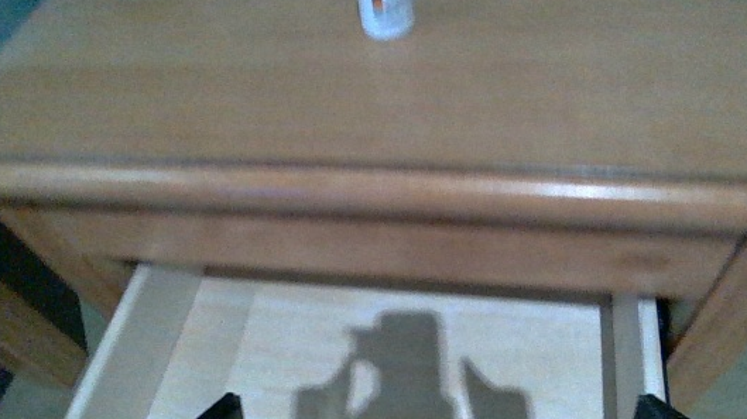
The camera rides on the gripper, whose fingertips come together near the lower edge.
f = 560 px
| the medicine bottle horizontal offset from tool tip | left by 0.8 cm |
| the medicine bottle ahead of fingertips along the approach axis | 25.1 cm |
